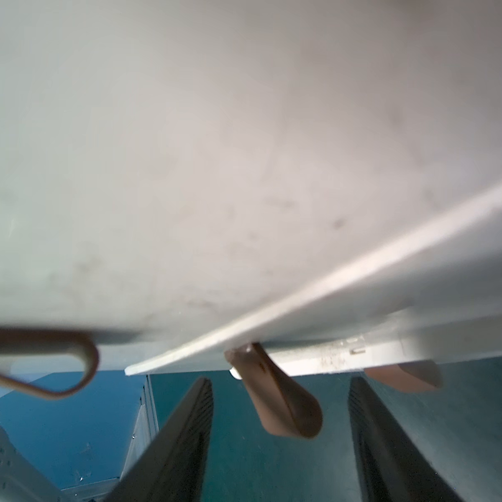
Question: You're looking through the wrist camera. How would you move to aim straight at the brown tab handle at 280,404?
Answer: left by 0.1 inches, then down by 0.1 inches

